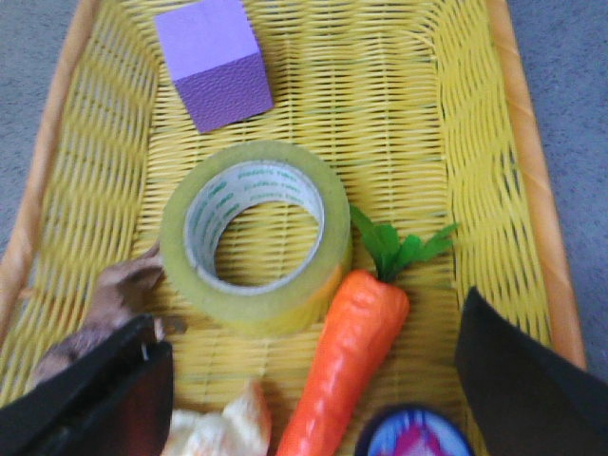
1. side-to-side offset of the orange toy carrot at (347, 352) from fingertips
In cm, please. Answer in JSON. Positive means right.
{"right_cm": 2.0}
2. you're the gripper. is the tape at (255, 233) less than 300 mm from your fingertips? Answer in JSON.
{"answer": true}
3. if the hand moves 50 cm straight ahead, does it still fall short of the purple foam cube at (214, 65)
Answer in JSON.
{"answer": false}
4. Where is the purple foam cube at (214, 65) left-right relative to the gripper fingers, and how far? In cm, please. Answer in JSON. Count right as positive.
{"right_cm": -6.0}
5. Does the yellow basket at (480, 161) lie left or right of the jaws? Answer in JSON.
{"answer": "right"}
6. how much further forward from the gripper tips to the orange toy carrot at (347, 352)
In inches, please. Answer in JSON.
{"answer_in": 4.2}
